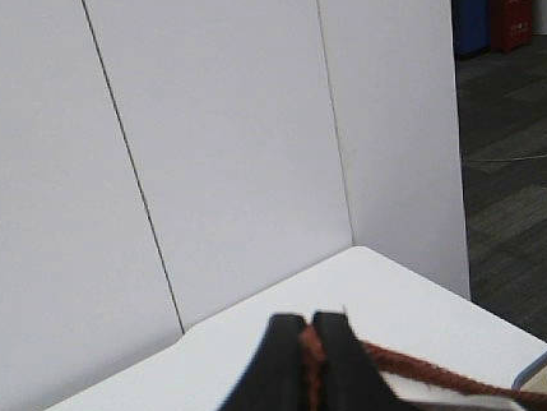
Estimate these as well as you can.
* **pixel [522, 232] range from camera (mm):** 2487
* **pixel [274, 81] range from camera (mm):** 1122
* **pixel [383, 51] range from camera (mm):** 1251
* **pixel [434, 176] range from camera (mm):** 1453
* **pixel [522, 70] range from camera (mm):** 4332
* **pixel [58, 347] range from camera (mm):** 1048
